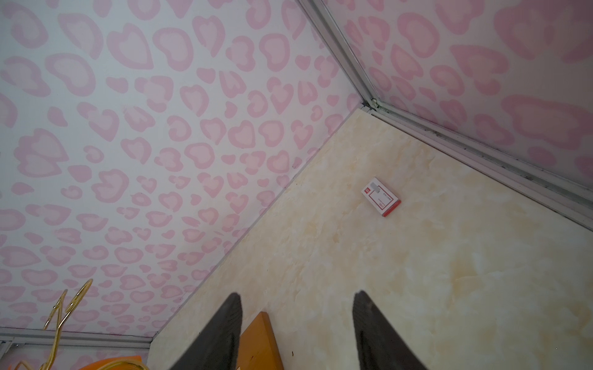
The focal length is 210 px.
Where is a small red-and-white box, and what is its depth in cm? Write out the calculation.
Pixel: (381, 198)
Edges: (367, 184), (393, 209)
Span in pixels = √((393 − 367)² + (209 − 184)²) = 36 px
Real span ≈ 6.8 cm
Depth = focal length × real span / span in pixels = 210 × 6.8 / 36 = 39.7 cm
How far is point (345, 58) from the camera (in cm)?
49.8
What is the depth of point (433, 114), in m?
0.429
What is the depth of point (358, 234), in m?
0.400
